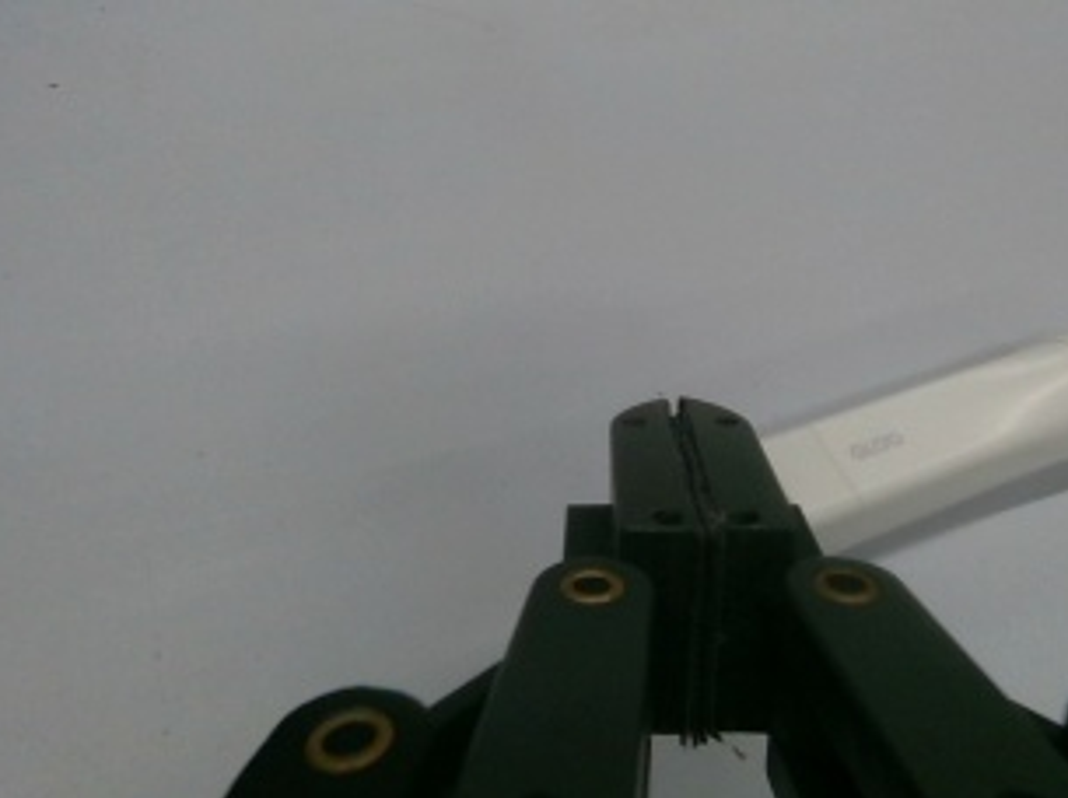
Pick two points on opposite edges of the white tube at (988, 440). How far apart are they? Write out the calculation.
True span ~ 2.3 cm
Opposite edges: (963, 368), (1003, 484)
Apparent span = sqrt((1003 - 963)**2 + (484 - 368)**2) = 123 px
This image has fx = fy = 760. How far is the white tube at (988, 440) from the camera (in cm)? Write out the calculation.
Depth = focal length * true span / apparent span = 760 * 2.3 / 123 = 14.2 cm
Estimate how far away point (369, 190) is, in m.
0.204
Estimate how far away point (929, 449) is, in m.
0.138
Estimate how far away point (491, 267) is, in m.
0.189
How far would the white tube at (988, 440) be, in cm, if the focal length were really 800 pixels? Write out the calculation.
Depth = focal length * true span / apparent span = 800 * 2.3 / 123 = 15.0 cm
